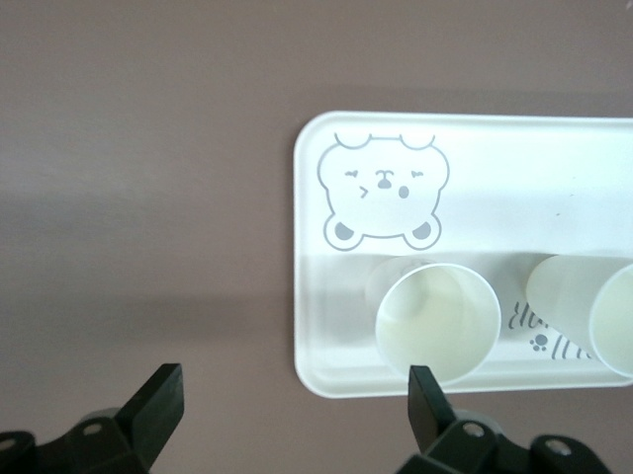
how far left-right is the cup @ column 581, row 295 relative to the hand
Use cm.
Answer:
Roughly 18.1 centimeters to the right.
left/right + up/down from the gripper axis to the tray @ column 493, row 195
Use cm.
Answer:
You'd move 14.8 centimeters to the right and 8.7 centimeters up.
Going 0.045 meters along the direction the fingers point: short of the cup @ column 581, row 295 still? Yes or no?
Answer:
Yes
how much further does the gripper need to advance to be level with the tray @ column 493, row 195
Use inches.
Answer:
About 5.8 inches along the axis.
